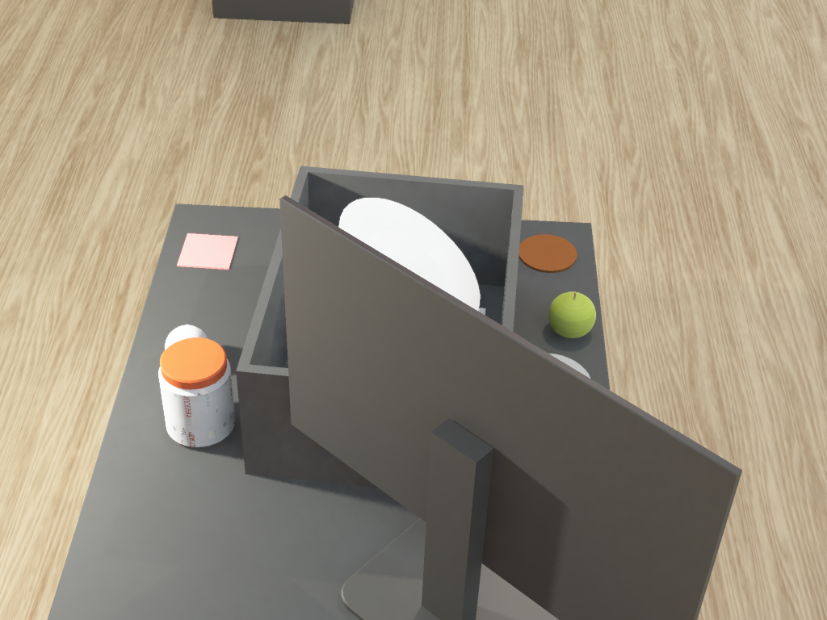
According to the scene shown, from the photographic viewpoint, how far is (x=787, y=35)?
3993mm

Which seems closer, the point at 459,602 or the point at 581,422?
the point at 581,422

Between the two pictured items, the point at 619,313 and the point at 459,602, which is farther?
the point at 619,313

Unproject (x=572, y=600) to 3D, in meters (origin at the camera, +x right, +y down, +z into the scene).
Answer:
(0.150, 0.275, 1.185)

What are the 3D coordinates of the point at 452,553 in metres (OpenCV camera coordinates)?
(0.039, 0.242, 1.243)

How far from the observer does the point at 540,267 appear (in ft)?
5.88

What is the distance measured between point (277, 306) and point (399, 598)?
1.293 ft

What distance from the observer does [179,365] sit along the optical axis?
1.46 m

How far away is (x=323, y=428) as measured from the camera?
135.8 cm

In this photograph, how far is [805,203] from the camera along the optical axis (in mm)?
3305

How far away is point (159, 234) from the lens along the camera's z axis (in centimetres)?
312.6

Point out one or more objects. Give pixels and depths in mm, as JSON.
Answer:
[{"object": "jar", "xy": [196, 391], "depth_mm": 1452}]

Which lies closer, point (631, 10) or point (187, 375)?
point (187, 375)

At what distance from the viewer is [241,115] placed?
3.55 m

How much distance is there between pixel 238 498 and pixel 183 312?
1.125 feet

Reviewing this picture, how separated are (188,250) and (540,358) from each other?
0.88 m

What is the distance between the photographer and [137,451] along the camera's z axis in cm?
150.9

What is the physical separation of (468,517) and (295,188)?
607mm
